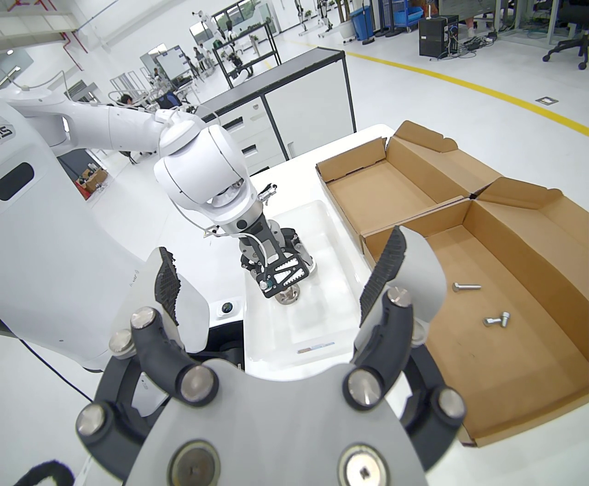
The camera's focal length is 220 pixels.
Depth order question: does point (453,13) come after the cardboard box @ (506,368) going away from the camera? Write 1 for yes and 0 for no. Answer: 1
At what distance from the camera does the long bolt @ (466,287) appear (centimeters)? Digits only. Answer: 35.1
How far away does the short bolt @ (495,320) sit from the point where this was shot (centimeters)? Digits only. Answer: 30.5
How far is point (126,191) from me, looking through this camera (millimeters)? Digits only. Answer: 3829
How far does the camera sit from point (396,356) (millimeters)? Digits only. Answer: 62
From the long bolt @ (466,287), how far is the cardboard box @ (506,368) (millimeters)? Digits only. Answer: 125
